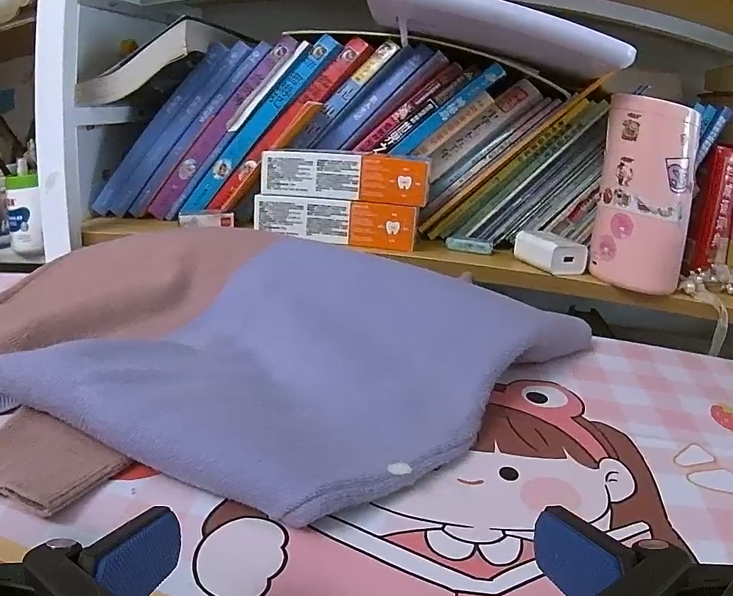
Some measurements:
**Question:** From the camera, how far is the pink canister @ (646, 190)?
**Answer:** 40.6 centimetres.

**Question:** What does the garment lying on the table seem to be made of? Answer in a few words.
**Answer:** Soft knitted fabric

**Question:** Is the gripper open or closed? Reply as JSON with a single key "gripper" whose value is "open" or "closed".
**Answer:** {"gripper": "open"}

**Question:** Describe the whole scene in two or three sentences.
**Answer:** A purple and brownish-pink garment lies on a table whose pink checked cover has a cartoon girl printed on it. Behind it, a shelf holds a row of leaning books, two orange and white boxes, a small white block and a pink cylinder with stickers. Two blue-padded gripper fingers show at the bottom of the view.

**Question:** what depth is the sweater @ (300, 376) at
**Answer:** 30.4 centimetres.

